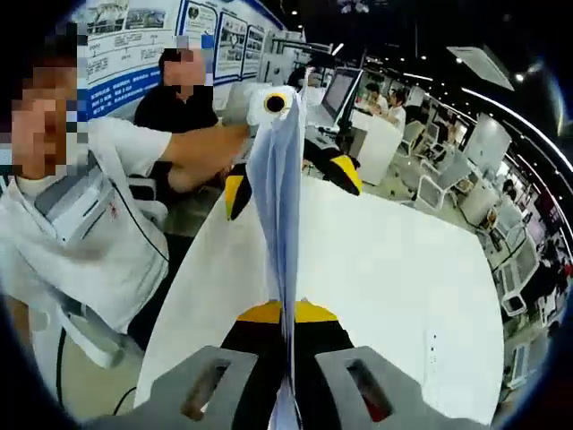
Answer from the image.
depth to the spot at pixel (169, 357): 8.1 inches
direct distance the spot at pixel (169, 357)–the spot at pixel (212, 322): 4.4 inches
farther one between the spot at pixel (212, 322) and the spot at pixel (229, 276): the spot at pixel (229, 276)
distance from the spot at pixel (124, 196) to the spot at pixel (397, 257): 28.8 inches
